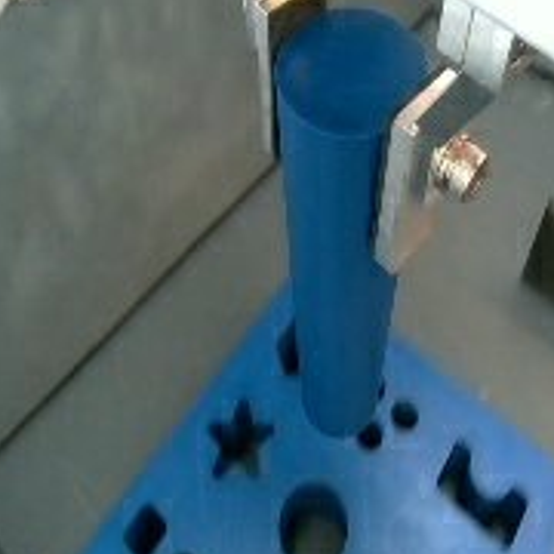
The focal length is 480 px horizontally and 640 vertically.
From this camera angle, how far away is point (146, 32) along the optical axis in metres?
0.450

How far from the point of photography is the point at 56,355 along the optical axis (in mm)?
416

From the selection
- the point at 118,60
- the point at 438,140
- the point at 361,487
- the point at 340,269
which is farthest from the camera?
the point at 118,60

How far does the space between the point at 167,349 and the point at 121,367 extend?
4.0 centimetres

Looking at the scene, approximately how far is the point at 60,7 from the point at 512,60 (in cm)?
41.9

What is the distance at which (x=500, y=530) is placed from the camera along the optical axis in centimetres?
31.7

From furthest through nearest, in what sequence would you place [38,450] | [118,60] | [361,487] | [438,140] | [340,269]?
[118,60], [38,450], [361,487], [340,269], [438,140]

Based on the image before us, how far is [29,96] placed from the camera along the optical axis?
1.333ft

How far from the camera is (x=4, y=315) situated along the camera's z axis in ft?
1.306

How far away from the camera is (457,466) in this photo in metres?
0.327

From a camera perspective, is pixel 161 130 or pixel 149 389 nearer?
pixel 149 389

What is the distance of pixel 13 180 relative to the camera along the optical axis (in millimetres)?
401

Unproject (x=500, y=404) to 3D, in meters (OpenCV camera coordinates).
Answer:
(0.178, 0.076, 0.370)

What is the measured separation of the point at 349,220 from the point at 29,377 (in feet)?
1.169

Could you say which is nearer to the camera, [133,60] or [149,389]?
[149,389]

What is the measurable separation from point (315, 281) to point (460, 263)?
31.6 cm

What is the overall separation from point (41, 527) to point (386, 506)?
0.255 m

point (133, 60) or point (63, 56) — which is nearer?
point (63, 56)

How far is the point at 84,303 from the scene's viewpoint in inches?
16.81

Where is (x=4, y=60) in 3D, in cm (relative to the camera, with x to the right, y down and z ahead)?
(-21.7, -13.0, 39.8)

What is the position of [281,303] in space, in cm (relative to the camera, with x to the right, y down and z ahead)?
(0.4, 1.5, 37.7)

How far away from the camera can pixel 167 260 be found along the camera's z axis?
46.2cm

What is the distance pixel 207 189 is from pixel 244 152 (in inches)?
1.98
